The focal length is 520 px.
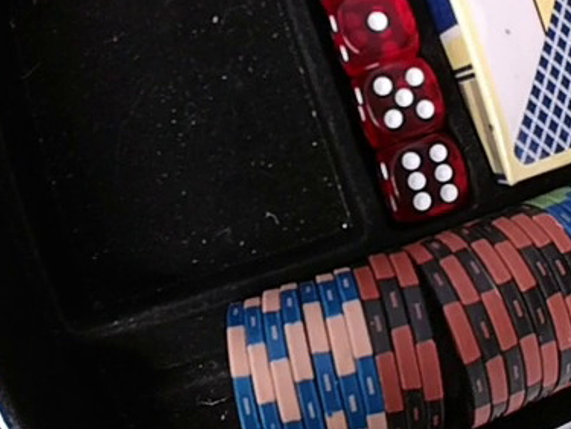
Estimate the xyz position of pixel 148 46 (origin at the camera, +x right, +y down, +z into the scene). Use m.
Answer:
(-0.031, -0.037, 0.108)

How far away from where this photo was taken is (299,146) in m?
0.110

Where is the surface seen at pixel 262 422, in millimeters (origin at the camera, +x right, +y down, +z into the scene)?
(-4, 34, 81)

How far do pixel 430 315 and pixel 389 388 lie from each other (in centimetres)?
1.4

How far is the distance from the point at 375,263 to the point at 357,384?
22mm

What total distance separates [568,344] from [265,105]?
0.250 feet

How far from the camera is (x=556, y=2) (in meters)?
0.091

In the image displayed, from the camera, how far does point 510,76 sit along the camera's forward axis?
0.093m

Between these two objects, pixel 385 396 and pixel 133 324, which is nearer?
pixel 385 396

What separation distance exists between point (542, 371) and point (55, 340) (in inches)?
3.71

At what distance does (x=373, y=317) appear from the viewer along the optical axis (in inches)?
3.28

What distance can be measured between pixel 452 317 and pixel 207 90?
0.224 feet

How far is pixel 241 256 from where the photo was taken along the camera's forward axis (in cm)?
11.1

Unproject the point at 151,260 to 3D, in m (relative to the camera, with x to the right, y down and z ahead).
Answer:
(-0.029, 0.010, 0.112)

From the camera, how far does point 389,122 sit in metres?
0.100

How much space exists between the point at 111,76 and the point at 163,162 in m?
0.023

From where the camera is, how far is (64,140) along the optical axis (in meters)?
0.110

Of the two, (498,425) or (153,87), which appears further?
(153,87)

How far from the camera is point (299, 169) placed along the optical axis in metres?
0.110

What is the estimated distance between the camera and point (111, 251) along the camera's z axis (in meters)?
0.112
